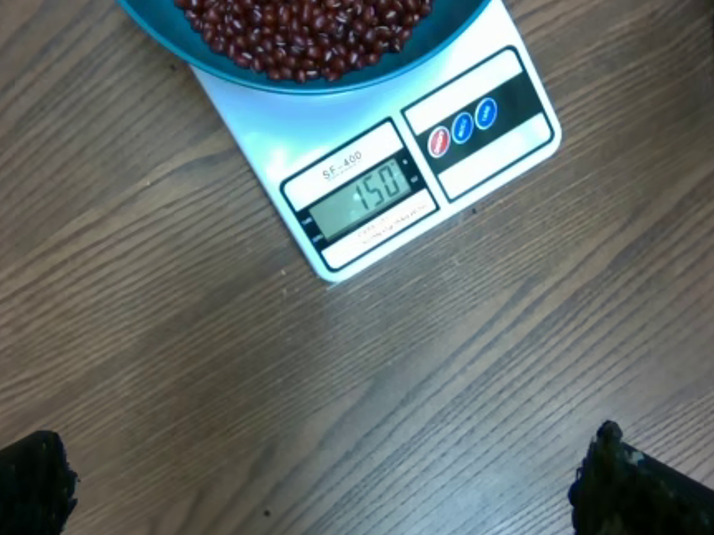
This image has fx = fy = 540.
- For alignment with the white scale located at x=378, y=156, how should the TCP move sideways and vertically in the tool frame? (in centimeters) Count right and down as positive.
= (2.3, -0.3)
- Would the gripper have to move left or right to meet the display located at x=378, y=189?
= right
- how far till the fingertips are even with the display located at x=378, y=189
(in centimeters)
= 20.5
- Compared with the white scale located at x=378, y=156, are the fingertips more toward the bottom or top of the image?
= bottom
